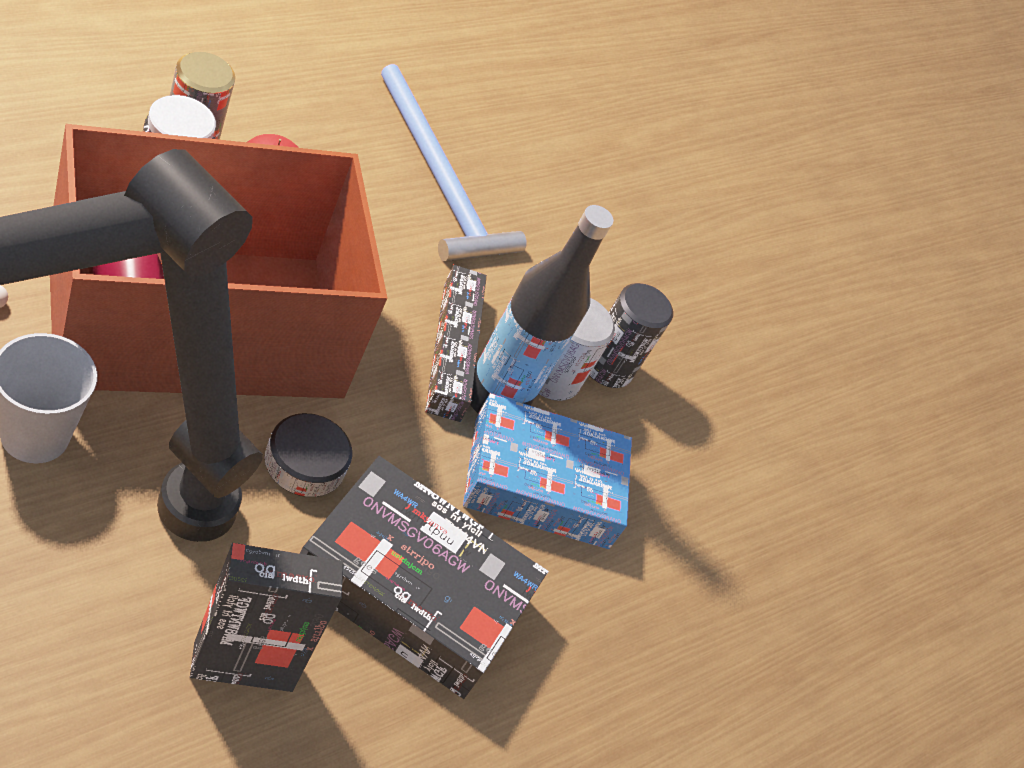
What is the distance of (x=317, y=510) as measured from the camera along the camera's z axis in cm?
143.2

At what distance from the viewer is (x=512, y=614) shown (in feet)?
4.480

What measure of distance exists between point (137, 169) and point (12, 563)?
427 mm

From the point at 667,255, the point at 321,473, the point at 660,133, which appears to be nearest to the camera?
the point at 321,473

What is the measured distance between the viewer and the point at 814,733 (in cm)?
147.8

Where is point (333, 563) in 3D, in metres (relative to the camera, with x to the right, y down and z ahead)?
(-0.150, 0.150, 1.189)

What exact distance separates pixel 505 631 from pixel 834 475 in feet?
1.819

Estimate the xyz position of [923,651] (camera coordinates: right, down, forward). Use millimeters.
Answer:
(464, 301, 1597)

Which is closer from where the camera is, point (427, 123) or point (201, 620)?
point (201, 620)

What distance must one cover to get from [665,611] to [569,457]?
7.58 inches

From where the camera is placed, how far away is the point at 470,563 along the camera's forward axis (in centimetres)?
138.4

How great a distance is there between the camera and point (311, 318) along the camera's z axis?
1406 millimetres

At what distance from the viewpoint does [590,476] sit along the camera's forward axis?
1.517 m

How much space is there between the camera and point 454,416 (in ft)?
5.111

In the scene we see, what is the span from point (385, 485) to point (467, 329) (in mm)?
265

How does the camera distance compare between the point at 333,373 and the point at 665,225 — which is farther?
the point at 665,225

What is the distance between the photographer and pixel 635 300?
1600 millimetres
